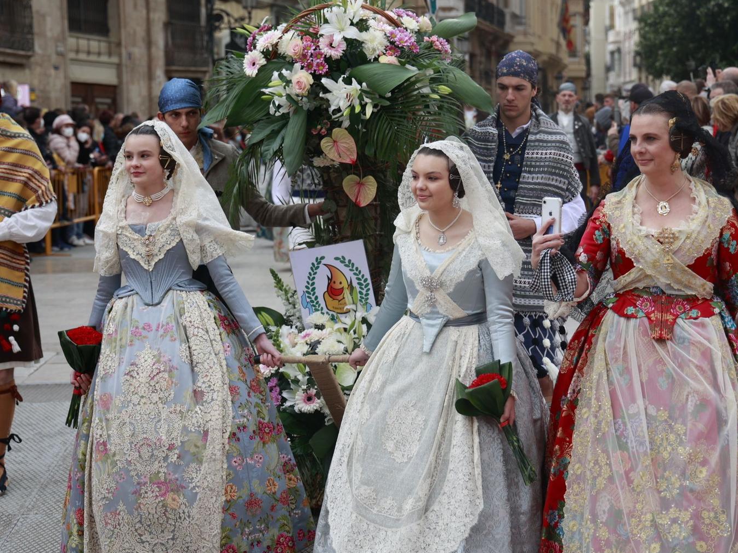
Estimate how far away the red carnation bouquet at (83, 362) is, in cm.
417.2
